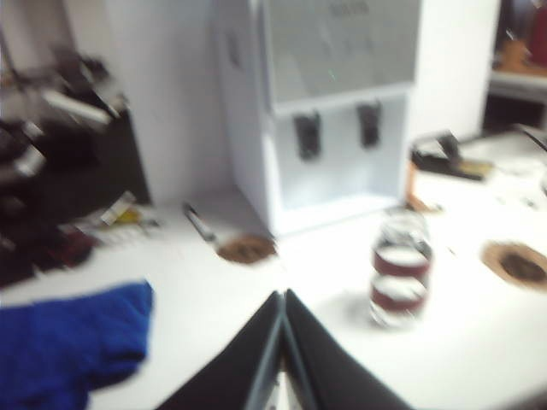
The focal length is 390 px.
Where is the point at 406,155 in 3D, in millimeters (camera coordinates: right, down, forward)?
(213, -86, 659)

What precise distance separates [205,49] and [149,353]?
0.55 meters

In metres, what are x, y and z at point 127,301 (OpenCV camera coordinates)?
(-0.197, 0.122, 0.499)

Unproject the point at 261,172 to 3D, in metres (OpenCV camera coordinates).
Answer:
(-0.030, -0.053, 0.613)

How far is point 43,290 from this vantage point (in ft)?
1.94

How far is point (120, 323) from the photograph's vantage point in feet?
1.52

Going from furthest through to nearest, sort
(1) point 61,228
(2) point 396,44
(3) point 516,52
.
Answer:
(3) point 516,52, (1) point 61,228, (2) point 396,44

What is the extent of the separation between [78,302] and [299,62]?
1.412 ft

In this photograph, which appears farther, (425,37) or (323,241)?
(425,37)

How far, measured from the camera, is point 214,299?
0.53 metres

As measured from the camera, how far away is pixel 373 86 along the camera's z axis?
1.829 feet

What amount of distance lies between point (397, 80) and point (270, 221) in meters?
0.28

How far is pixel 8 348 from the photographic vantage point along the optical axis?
46.1cm

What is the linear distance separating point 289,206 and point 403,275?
30.3 centimetres

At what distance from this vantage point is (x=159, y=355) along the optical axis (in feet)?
1.47

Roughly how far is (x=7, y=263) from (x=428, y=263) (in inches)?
25.55

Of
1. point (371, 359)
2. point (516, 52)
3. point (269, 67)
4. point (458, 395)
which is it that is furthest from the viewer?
point (516, 52)

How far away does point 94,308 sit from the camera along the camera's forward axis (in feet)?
1.63

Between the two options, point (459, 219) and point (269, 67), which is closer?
point (269, 67)

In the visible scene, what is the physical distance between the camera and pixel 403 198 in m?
0.70

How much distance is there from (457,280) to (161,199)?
1.953 ft

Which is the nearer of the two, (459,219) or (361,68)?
(361,68)

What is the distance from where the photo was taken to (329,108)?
1.981 ft
